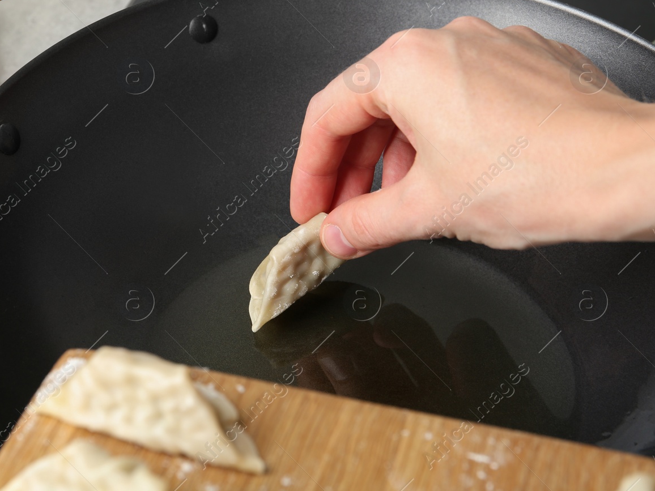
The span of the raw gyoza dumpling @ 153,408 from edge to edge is thirty-two millimetres.
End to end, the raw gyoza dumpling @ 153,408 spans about eighty millimetres.
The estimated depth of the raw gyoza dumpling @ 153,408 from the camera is three hundred ninety-two millimetres.
